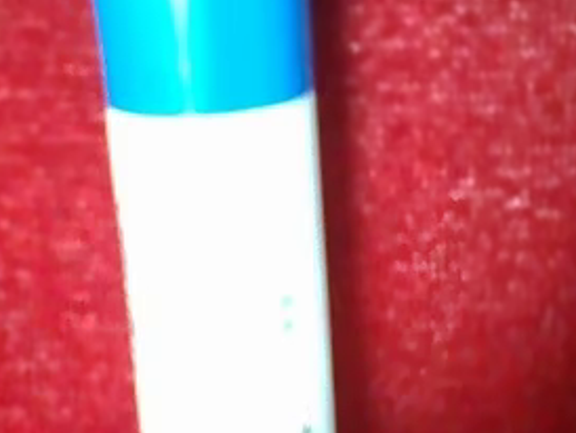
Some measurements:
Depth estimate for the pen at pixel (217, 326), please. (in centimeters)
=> approximately 8.6 centimeters
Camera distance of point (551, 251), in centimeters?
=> approximately 10.4 centimeters
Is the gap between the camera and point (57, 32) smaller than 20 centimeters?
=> yes
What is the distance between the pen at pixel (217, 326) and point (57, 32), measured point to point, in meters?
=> approximately 0.026 meters
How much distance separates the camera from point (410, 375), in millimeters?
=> approximately 106 millimeters
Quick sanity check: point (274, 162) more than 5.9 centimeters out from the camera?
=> yes
